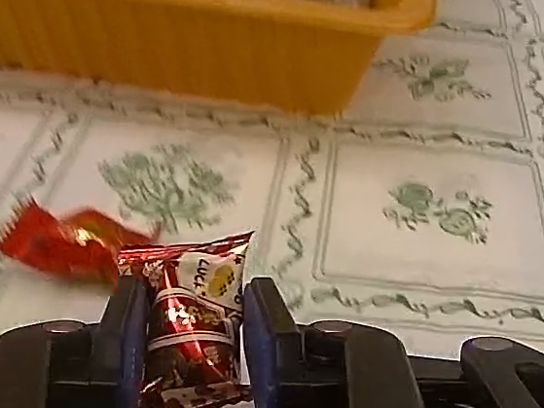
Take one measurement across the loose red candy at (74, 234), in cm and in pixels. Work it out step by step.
Real span: about 2.2 cm
Edges: (68, 276), (79, 209)
Apparent span = sqrt((79 - 68)^2 + (276 - 209)^2) = 68 px
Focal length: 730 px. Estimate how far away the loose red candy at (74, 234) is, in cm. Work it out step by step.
Depth = focal length * real span / apparent span = 730 * 2.2 / 68 = 23.6 cm
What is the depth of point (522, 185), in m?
0.254
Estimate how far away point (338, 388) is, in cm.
8.9
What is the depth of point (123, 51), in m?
0.296
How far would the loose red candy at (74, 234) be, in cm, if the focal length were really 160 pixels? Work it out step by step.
Depth = focal length * real span / apparent span = 160 * 2.2 / 68 = 5.2 cm
